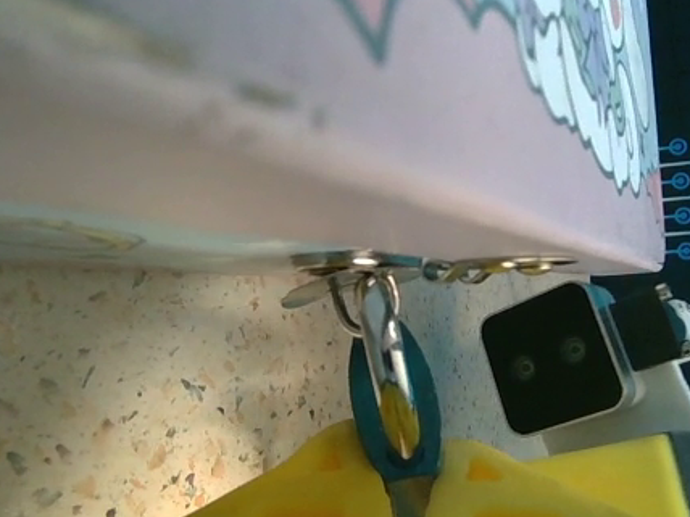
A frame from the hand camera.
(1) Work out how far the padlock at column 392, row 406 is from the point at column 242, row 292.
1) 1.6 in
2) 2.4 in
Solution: 2
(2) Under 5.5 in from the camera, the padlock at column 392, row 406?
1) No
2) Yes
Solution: 2
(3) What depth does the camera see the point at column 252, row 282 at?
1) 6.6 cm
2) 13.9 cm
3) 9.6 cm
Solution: 2
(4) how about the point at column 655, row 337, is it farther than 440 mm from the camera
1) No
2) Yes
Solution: 1
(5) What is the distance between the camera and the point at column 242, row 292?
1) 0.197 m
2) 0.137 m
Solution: 2
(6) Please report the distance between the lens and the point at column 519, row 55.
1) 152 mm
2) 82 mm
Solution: 2
